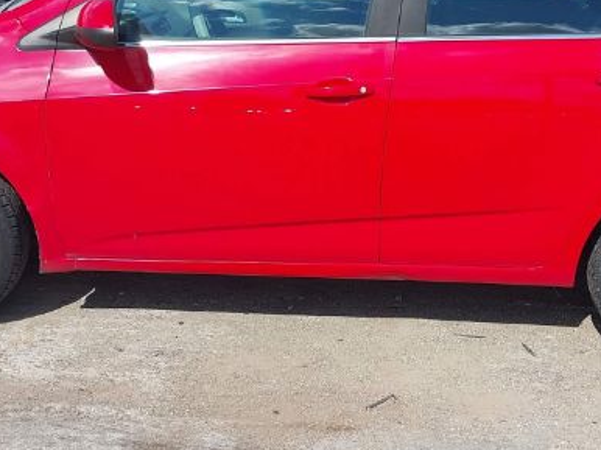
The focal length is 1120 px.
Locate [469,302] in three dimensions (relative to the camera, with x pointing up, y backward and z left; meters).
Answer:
(-0.33, -4.85, -0.73)

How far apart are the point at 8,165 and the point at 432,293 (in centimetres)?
190

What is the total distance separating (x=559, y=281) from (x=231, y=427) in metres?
1.36

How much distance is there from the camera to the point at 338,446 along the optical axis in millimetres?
3666

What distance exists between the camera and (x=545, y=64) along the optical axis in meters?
3.97

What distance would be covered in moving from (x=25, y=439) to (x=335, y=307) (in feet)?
4.99

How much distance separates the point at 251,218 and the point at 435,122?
2.52ft

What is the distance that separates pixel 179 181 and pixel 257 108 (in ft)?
1.32

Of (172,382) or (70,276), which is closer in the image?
(172,382)

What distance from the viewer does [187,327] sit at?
454cm

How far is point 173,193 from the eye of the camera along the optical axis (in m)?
4.17

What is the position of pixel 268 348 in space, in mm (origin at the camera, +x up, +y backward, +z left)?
(-466, -4359, 119)

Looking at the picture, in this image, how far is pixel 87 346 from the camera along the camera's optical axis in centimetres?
436

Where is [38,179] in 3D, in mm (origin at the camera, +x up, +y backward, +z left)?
(169, -4192, 962)

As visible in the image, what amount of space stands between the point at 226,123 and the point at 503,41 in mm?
1051

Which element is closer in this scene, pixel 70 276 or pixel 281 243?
pixel 281 243

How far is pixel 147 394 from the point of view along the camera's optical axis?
3.99 meters

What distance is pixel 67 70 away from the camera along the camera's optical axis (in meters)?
4.10

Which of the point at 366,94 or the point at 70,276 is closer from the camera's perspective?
the point at 366,94

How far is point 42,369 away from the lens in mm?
4156

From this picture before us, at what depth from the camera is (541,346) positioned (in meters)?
4.42
